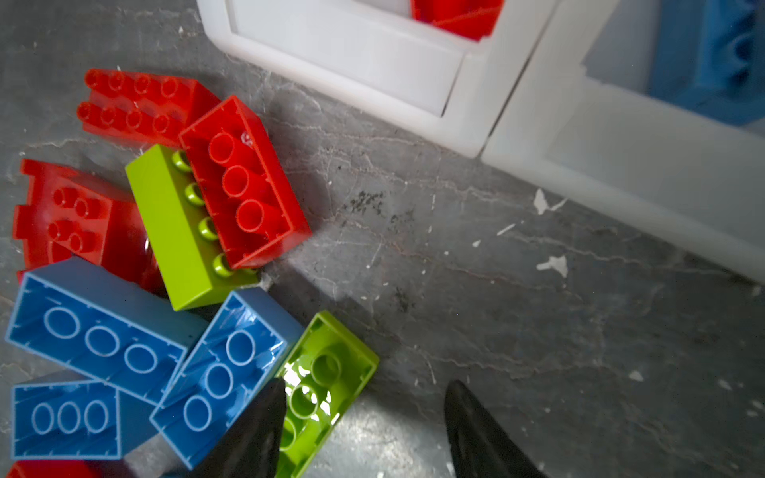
Gripper's leading side when heading for the small blue brick at <243, 349>, camera view: left or right?
Answer:
left
Suppose the small blue brick at <243, 349> were carried across to the other side of the gripper. Would the gripper then be to the left of it, as the camera sees it?
Answer:
yes
